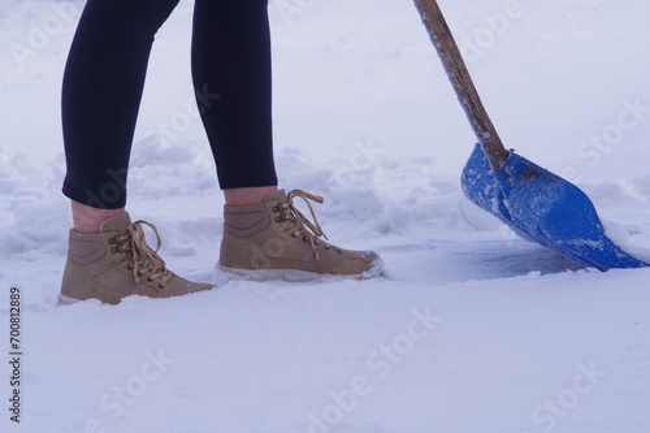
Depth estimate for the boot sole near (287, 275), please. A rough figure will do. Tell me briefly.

Maybe 173 centimetres.

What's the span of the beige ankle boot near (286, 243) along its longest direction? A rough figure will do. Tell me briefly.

Somewhere around 26 centimetres.

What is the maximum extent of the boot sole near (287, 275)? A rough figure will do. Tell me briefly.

Probably 27 centimetres.

